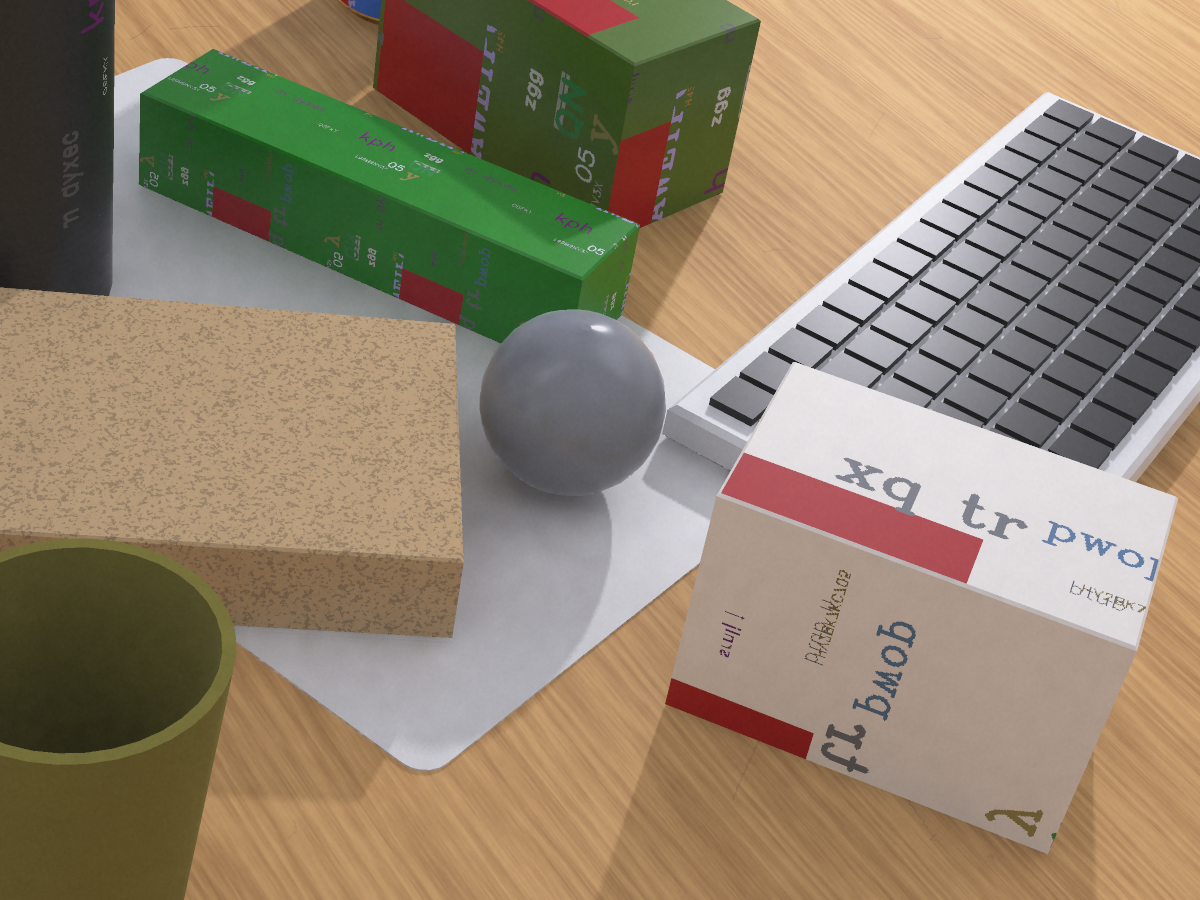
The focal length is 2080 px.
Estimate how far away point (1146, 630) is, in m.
0.64
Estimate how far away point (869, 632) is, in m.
0.54
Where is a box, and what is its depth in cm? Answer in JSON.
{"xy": [579, 91], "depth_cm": 73.5}
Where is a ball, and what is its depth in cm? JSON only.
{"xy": [572, 402], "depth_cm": 60.6}
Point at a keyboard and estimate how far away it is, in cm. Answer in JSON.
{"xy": [1006, 301], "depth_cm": 73.7}
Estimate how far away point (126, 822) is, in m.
0.43
